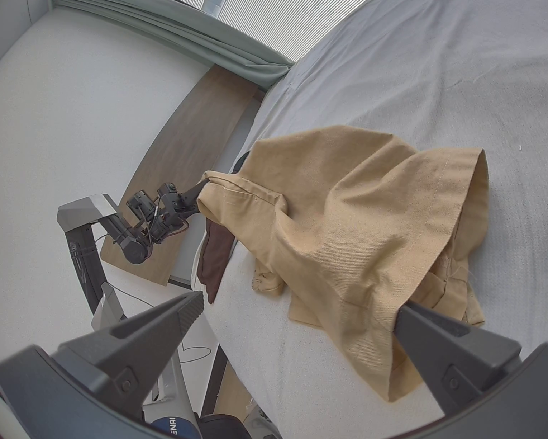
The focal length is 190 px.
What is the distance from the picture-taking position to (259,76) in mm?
1050

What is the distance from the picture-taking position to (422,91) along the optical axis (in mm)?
159

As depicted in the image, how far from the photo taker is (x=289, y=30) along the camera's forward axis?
0.804m

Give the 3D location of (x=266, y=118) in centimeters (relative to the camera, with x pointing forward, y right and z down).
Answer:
(78.8, -3.9, -46.9)

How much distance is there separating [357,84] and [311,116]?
0.149 meters

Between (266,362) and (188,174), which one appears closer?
(266,362)

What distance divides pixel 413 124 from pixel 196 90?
1336 millimetres

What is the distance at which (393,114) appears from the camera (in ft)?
0.642

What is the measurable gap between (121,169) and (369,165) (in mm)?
1223

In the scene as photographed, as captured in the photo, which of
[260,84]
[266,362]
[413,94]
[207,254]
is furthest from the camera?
[260,84]

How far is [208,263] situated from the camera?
59.4 centimetres

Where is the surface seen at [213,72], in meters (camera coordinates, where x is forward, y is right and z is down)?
(1.077, -0.469, -1.055)

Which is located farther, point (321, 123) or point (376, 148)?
point (321, 123)

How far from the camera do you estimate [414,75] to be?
0.173m

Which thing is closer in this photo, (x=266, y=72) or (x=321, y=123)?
(x=321, y=123)

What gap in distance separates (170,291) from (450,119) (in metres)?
1.226

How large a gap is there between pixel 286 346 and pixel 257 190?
0.225m

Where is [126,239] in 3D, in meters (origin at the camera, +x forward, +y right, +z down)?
(0.354, -0.329, 0.051)

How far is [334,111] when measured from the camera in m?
0.332

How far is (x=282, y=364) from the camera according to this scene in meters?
0.217

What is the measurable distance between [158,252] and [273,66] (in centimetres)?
133.1

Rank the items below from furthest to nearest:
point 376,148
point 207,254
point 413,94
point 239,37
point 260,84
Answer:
point 260,84 → point 239,37 → point 207,254 → point 413,94 → point 376,148

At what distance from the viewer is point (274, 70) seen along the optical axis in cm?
101.4
